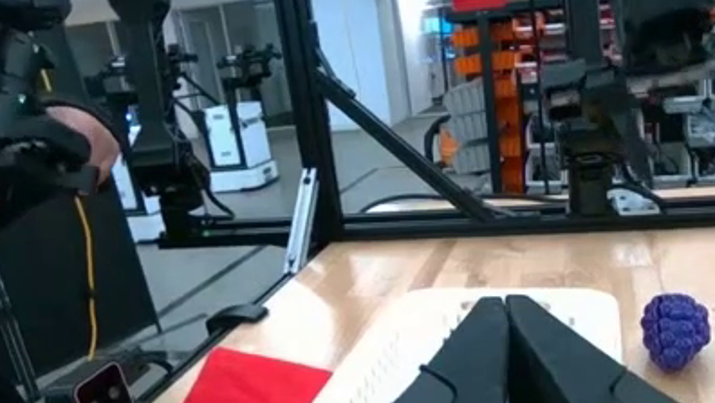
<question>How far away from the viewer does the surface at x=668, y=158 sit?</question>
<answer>211.6 centimetres</answer>
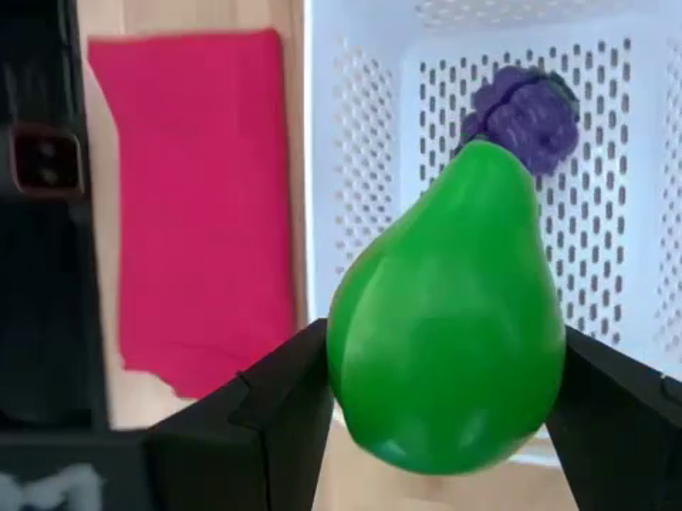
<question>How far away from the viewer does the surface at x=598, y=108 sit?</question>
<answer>21.0 centimetres</answer>
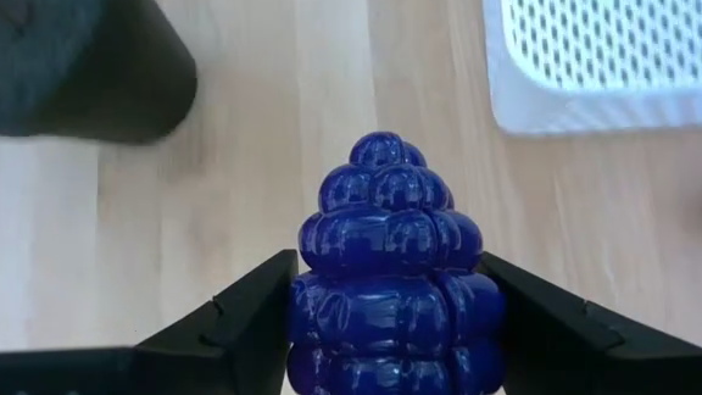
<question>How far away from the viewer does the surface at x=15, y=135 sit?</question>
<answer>17.5 centimetres</answer>
